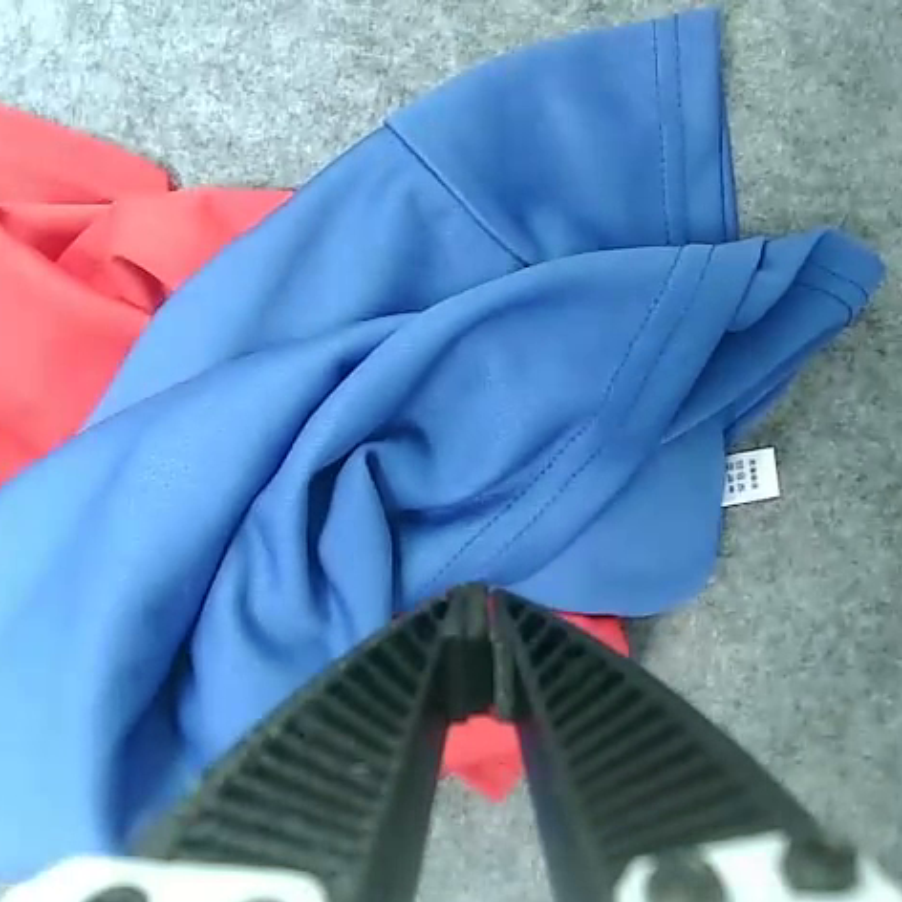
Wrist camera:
The small white care label is at a depth of 0.235 metres.
The physical width of the small white care label comes out to 0.014 metres.
The bright red crumpled shirt @ 23,304 appears at a camera distance of 0.222 metres.
In this image, the depth of the crumpled royal-blue knit shirt @ 402,381 is roughly 0.197 metres.
